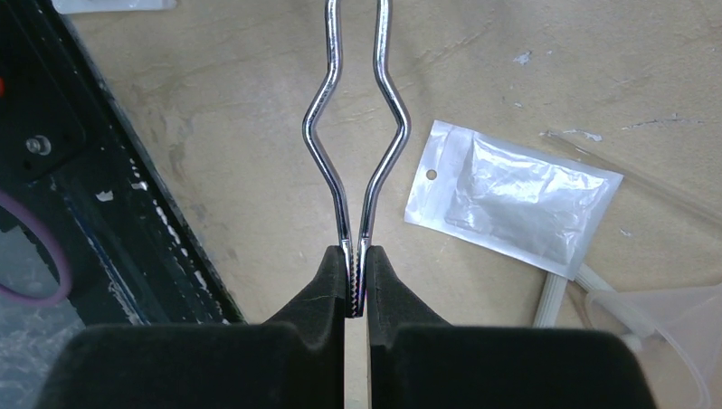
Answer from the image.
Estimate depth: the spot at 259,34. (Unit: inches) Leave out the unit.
8.8
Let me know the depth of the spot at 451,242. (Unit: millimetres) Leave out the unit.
228
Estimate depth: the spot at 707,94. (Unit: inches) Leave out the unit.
7.4
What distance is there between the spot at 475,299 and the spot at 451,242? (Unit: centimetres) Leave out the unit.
3.8
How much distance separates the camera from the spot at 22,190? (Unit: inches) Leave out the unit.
10.8
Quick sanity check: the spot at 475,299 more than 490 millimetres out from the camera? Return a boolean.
False
